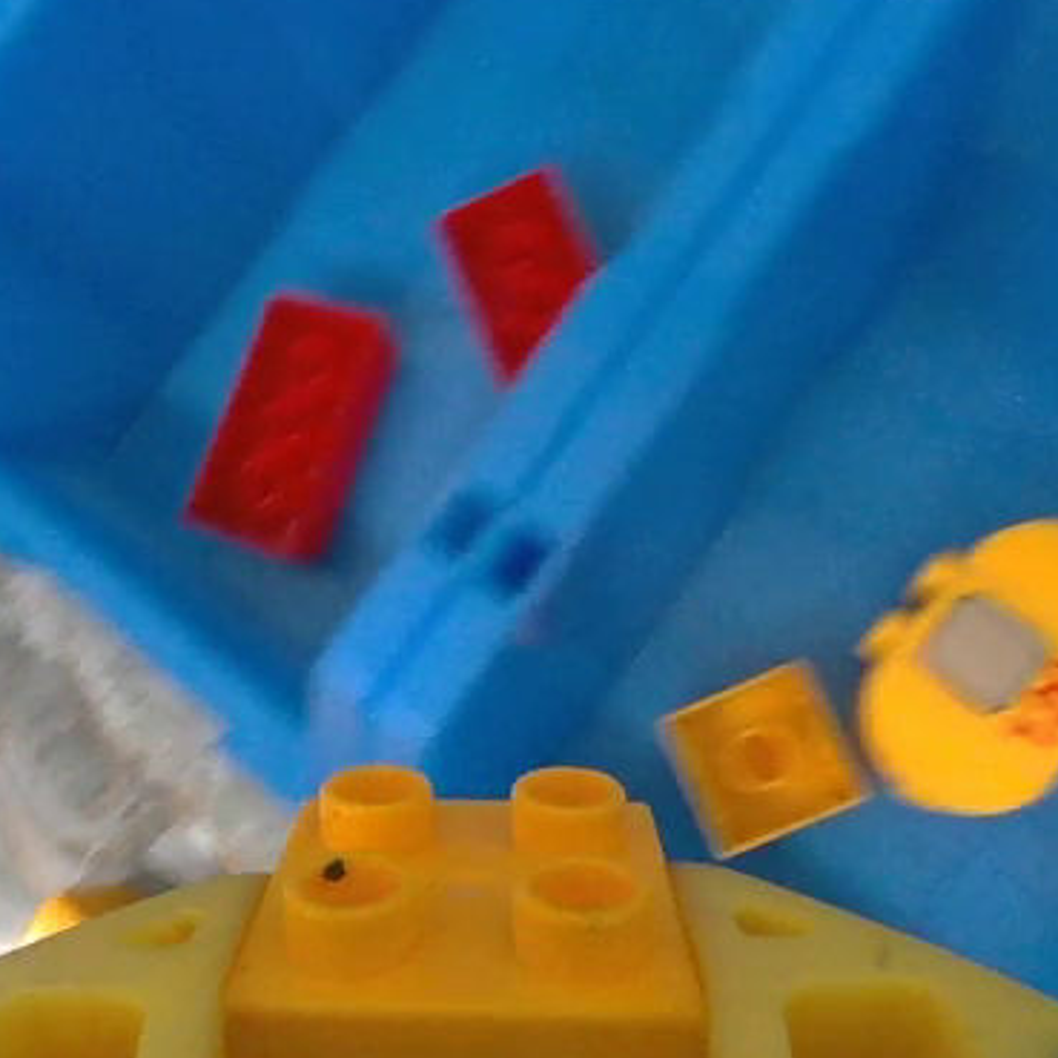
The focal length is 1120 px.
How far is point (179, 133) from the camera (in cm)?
27.1
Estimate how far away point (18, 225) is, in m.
0.248
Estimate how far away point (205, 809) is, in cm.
29.2
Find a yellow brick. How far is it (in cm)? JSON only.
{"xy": [463, 1007], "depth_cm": 6.6}
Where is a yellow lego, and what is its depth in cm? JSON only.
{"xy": [764, 758], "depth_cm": 23.8}
